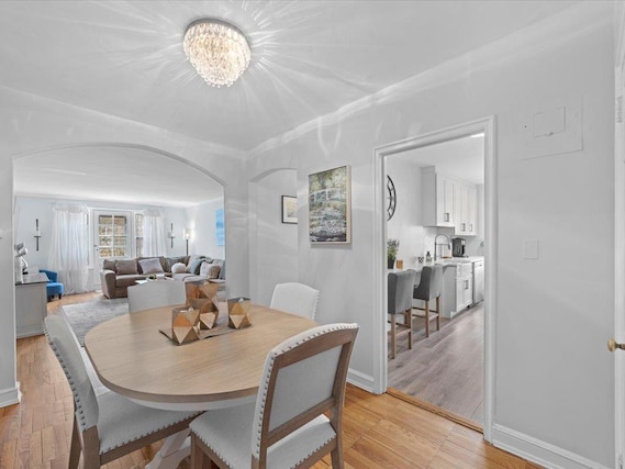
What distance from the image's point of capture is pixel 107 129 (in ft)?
8.97

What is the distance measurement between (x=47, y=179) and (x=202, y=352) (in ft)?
20.4

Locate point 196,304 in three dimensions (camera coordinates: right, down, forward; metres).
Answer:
(-0.66, 0.40, 1.69)

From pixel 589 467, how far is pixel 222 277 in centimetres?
618

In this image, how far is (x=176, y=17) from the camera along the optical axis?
1560mm

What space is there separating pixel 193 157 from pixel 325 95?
68.4 inches

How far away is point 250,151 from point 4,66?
7.18 ft

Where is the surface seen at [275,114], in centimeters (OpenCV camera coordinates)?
(-35, -112, 282)

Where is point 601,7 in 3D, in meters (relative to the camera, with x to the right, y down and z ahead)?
(1.41, -1.11, 1.50)

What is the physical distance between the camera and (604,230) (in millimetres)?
1502

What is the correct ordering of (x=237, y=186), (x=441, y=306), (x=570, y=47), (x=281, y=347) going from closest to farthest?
(x=281, y=347), (x=570, y=47), (x=237, y=186), (x=441, y=306)

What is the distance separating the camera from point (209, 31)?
1.57 m

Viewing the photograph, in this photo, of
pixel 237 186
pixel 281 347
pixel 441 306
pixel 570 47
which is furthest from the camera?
pixel 441 306

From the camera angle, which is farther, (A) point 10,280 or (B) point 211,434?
(A) point 10,280

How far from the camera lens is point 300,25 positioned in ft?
5.40

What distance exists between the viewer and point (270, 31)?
5.52 feet

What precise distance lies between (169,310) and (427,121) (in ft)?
7.42

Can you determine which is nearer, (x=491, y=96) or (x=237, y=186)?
(x=491, y=96)

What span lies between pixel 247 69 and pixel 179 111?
0.98 meters

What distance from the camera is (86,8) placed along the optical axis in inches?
58.3

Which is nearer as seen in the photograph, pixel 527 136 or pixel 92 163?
pixel 527 136

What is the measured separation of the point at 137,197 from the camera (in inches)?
298

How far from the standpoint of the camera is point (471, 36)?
1776 mm
